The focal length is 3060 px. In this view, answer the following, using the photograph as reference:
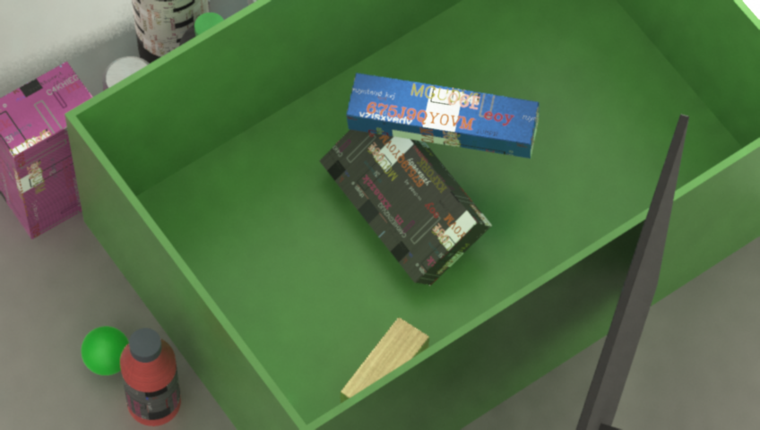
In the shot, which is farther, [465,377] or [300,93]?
[300,93]

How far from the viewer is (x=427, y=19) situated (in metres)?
3.168

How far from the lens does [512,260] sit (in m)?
3.045

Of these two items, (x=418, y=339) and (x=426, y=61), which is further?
(x=426, y=61)

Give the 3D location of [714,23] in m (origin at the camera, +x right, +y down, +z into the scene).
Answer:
(0.328, -0.188, 2.999)

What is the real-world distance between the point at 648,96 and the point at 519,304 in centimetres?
42.1

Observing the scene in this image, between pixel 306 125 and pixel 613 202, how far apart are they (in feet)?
1.053

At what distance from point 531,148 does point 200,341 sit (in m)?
0.379

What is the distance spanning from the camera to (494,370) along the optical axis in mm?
2892

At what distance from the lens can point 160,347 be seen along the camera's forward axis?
9.381 ft

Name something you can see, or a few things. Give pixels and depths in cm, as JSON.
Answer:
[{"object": "ball", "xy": [103, 349], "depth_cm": 295.1}, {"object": "box", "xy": [40, 150], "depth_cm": 292.3}]

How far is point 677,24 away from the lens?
3079 millimetres

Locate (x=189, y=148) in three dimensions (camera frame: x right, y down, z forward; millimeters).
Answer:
(-191, -67, 3067)

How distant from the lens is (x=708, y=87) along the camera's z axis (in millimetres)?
3097

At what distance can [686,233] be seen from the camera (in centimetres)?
292.2

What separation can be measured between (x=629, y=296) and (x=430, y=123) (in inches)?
18.74

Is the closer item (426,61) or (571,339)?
(571,339)

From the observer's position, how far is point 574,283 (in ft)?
9.323
